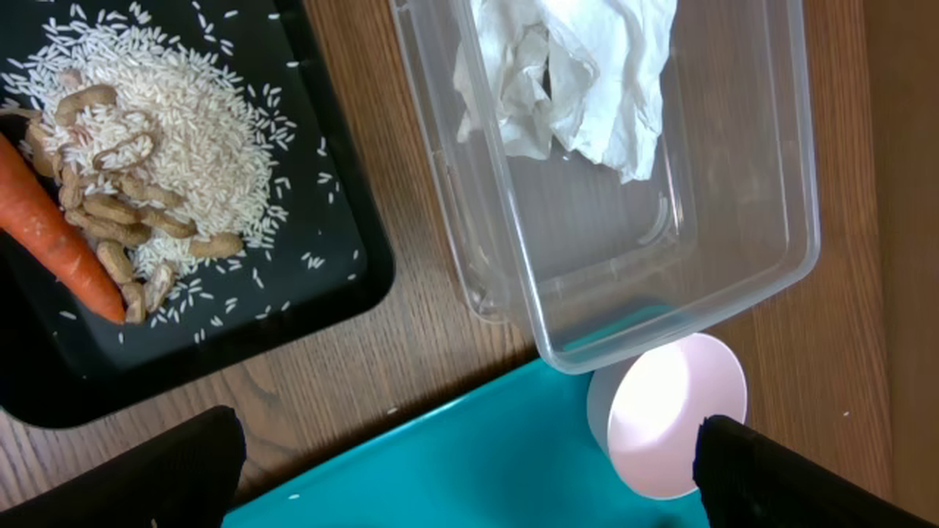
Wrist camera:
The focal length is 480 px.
Relative to the gripper's current aim, how far over and up or down is the white napkin seen at (x=594, y=41)? Roughly is fine.
Answer:
right: 3 inches and up: 3 inches
How much left-right adjustment before the fingers are lined up with the black tray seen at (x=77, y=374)? Roughly is fine.
Answer:
left: 8 inches
lateral offset of the white cup from the gripper fingers? Roughly is fine.
Answer:
right: 6 inches
how far ahead of the gripper tips is the white cup along its axis
Roughly is fine.
Answer:
9 inches
